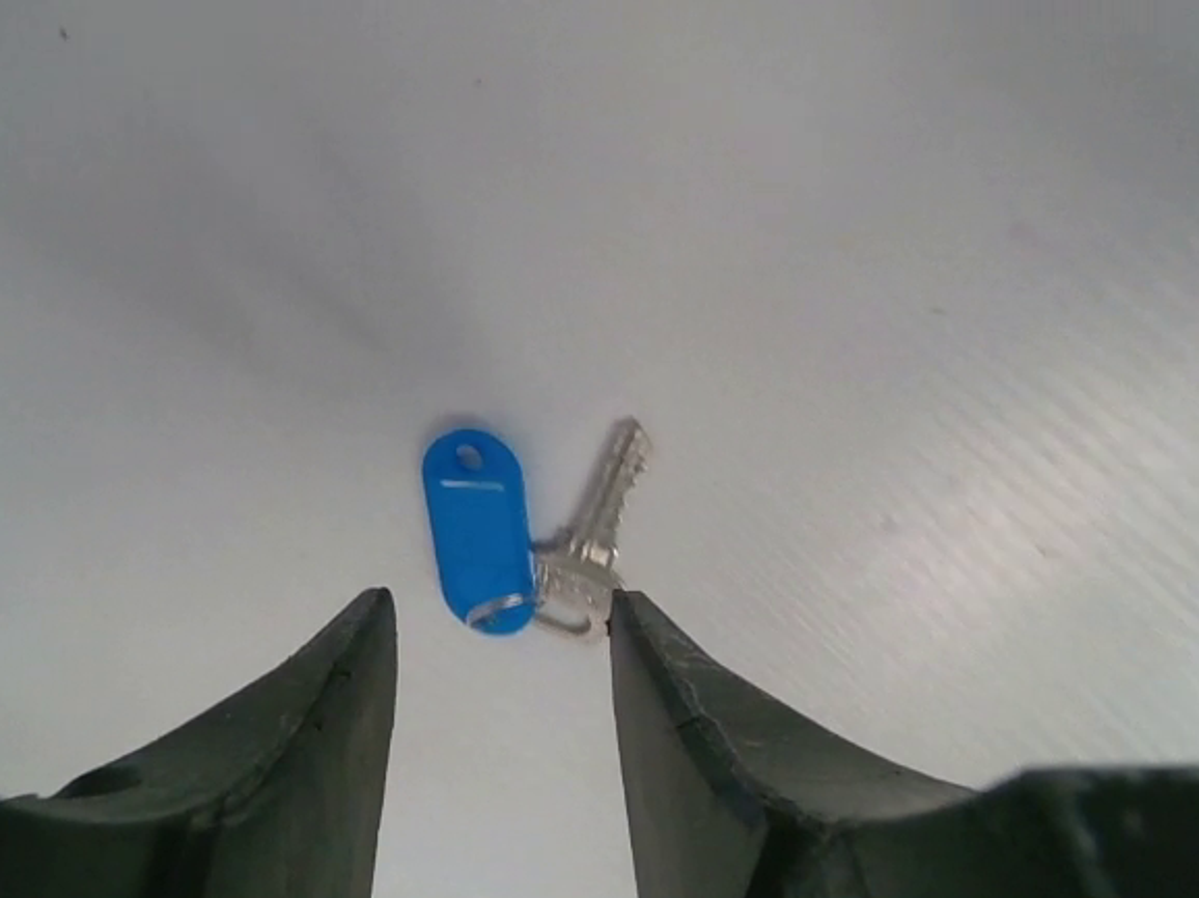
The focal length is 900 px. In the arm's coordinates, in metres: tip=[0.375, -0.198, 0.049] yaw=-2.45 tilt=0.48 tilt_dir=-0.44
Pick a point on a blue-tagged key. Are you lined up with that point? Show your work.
Blue-tagged key: at (471, 478)
Going straight down, the gripper lands at: (546, 501)
Offset right in the image ≈ -0.015 m
Offset up in the image ≈ 0.005 m
Image right, in the arm's axes = (cos(yaw), sin(yaw)) = (cos(-2.45), sin(-2.45)) = (-0.770, -0.638)
Image up, in the arm's axes = (-sin(yaw), cos(yaw)) = (0.638, -0.770)
Move = offset right × image right + offset up × image up = -0.015 × (-0.770, -0.638) + 0.005 × (0.638, -0.770) = (0.015, 0.006) m
Target = tip + move = (0.375, -0.198) + (0.015, 0.006) = (0.390, -0.192) m
Distance to move = √(0.015² + 0.006²) = 0.016 m
Lined up (within 0.02 m)? 0.016 < 0.02, so yes
